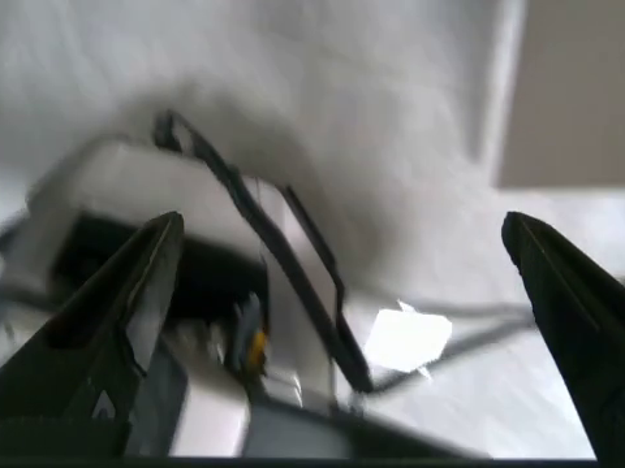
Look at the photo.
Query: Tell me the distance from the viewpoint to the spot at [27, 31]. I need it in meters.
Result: About 0.818 m
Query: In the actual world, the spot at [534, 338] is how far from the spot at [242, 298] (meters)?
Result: About 0.551 m
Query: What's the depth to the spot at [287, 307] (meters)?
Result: About 0.540 m
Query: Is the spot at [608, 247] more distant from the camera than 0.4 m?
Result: Yes
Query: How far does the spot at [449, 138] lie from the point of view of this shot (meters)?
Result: About 0.749 m
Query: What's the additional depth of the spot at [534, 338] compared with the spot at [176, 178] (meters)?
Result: About 0.227 m
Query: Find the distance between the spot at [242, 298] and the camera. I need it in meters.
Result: About 0.542 m
